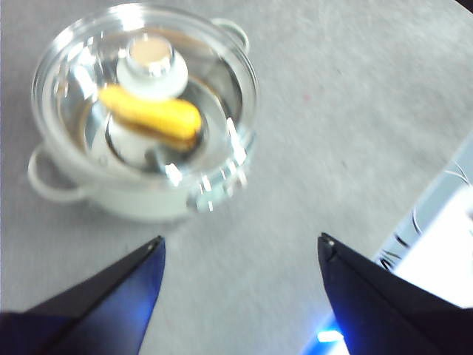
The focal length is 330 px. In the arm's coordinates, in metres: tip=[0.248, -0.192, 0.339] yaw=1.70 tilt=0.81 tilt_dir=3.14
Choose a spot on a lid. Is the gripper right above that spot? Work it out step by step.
Lid: at (148, 62)
Spot straight below the gripper: (208, 308)
Offset right in the image ~ -0.071 m
Offset up in the image ~ 0.204 m
Image right, in the arm's axes = (cos(yaw), sin(yaw)) = (cos(1.70), sin(1.70)) = (-0.129, 0.992)
Image up, in the arm's axes = (-sin(yaw), cos(yaw)) = (-0.992, -0.129)
Move = offset right * image right + offset up * image up = -0.071 * (-0.129, 0.992) + 0.204 * (-0.992, -0.129) = (-0.193, -0.097) m
New position = tip + move = (0.248, -0.192) + (-0.193, -0.097) = (0.055, -0.289) m
Length of the move = sqrt((-0.193)**2 + (-0.097)**2) = 0.216 m
Lined up (within 0.02 m)? 0.216 >= 0.02, so no
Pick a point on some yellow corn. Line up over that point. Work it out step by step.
Yellow corn: at (154, 115)
Spot straight below the gripper: (208, 308)
Offset right in the image ~ -0.080 m
Offset up in the image ~ 0.221 m
Image right, in the arm's axes = (cos(yaw), sin(yaw)) = (cos(1.70), sin(1.70)) = (-0.129, 0.992)
Image up, in the arm's axes = (-sin(yaw), cos(yaw)) = (-0.992, -0.129)
Move = offset right * image right + offset up * image up = -0.080 * (-0.129, 0.992) + 0.221 * (-0.992, -0.129) = (-0.209, -0.108) m
New position = tip + move = (0.248, -0.192) + (-0.209, -0.108) = (0.039, -0.300) m
Length of the move = sqrt((-0.209)**2 + (-0.108)**2) = 0.235 m
Lined up already (within 0.02 m)? 0.235 >= 0.02, so no
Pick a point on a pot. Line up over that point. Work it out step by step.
Pot: at (141, 200)
Spot straight below the gripper: (208, 308)
Offset right in the image ~ -0.080 m
Offset up in the image ~ 0.102 m
Image right, in the arm's axes = (cos(yaw), sin(yaw)) = (cos(1.70), sin(1.70)) = (-0.129, 0.992)
Image up, in the arm's axes = (-sin(yaw), cos(yaw)) = (-0.992, -0.129)
Move = offset right * image right + offset up * image up = -0.080 * (-0.129, 0.992) + 0.102 * (-0.992, -0.129) = (-0.091, -0.093) m
New position = tip + move = (0.248, -0.192) + (-0.091, -0.093) = (0.157, -0.285) m
Length of the move = sqrt((-0.091)**2 + (-0.093)**2) = 0.130 m
Lined up already (within 0.02 m)? 0.130 >= 0.02, so no
